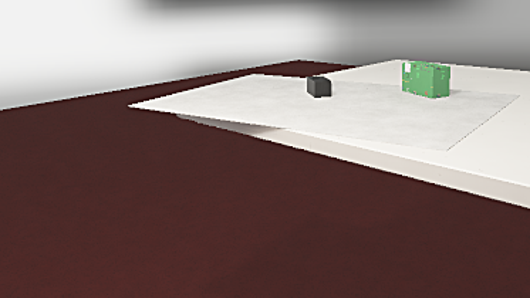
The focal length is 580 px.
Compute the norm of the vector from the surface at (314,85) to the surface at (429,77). Roughly 21.9 centimetres
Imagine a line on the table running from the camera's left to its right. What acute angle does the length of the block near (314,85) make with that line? Roughly 81 degrees
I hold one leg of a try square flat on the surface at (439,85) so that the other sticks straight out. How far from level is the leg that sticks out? Roughly 0 degrees
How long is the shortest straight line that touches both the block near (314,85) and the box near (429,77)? Roughly 15.0 centimetres
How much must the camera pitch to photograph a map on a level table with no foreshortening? Roughly 73 degrees
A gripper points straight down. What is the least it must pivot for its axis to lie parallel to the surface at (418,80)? Roughly 0 degrees
